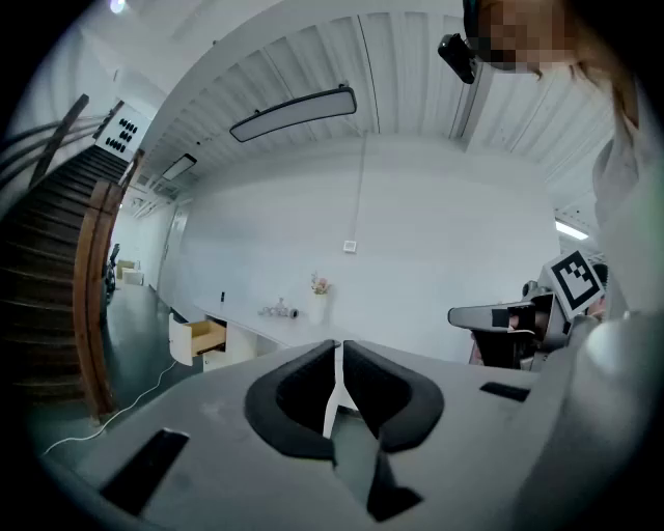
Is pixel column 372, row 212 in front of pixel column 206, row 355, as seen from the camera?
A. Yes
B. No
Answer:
B. No
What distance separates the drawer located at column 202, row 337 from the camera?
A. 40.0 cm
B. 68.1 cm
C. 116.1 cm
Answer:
B. 68.1 cm
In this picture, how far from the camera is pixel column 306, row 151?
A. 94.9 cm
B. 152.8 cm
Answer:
B. 152.8 cm
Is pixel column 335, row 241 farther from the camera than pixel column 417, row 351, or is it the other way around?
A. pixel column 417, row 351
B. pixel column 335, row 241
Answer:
B. pixel column 335, row 241
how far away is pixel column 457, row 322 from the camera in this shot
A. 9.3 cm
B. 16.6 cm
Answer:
B. 16.6 cm
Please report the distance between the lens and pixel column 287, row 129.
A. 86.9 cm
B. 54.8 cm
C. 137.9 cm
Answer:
C. 137.9 cm
